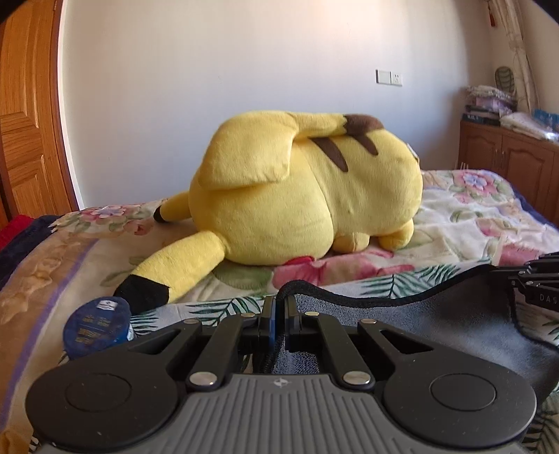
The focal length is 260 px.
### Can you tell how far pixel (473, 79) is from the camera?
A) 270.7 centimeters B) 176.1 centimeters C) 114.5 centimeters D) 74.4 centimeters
C

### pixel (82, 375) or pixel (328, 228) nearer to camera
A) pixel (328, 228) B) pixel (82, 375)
B

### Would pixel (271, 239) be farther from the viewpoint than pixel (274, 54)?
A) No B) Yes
A

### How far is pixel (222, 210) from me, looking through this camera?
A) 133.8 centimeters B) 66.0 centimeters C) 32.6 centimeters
C

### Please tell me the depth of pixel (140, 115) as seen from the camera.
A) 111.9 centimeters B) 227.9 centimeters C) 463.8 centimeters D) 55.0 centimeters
A

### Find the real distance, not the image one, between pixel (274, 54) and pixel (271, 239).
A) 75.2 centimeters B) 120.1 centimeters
B

